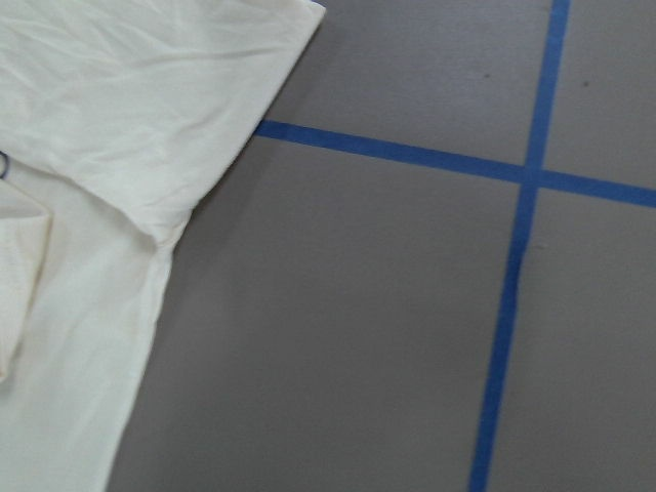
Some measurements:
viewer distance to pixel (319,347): 26.4 cm
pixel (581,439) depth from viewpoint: 24.8 cm
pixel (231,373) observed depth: 26.8 cm
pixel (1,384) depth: 27.6 cm
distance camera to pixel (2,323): 27.1 cm
